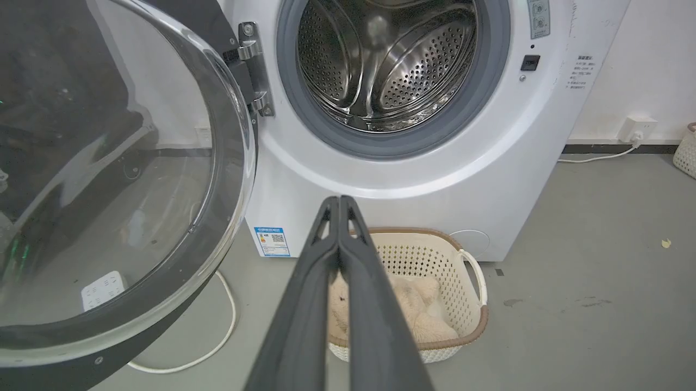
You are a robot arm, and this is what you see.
sensor-to-pixel 503,77 distance: 39.4 centimeters
pixel 433,260 observed depth: 58.3 centimeters
pixel 550,273 z distance from camera: 63.8 centimeters
distant one of pixel 202,17, pixel 296,207: pixel 296,207
which nearer pixel 583,37 or pixel 421,325: pixel 583,37
